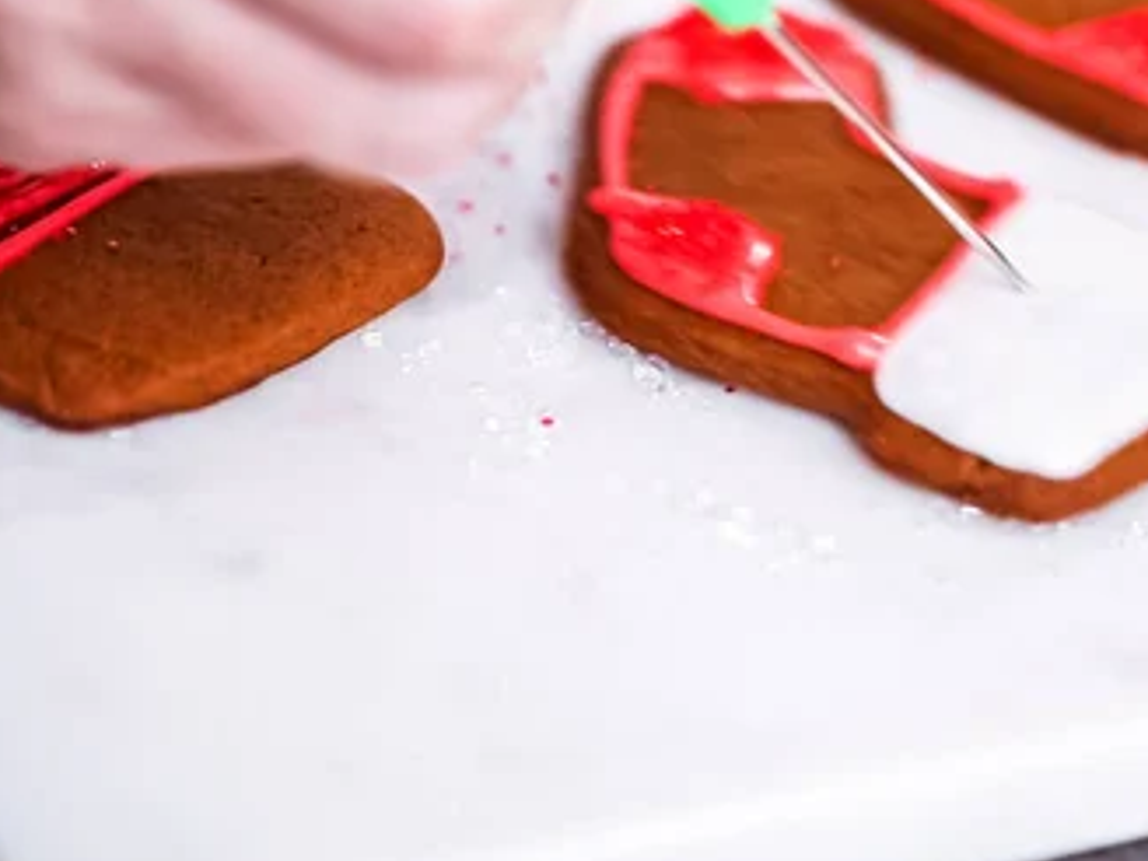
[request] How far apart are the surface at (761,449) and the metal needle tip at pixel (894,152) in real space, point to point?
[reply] 3.3 centimetres
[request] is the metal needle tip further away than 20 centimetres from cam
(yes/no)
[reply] yes
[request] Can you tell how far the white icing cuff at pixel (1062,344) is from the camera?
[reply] 36.8 centimetres
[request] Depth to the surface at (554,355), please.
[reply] 37.4 centimetres
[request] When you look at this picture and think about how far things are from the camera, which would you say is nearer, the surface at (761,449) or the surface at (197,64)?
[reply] the surface at (197,64)
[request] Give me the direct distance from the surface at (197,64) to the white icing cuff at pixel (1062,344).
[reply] 9.6 centimetres
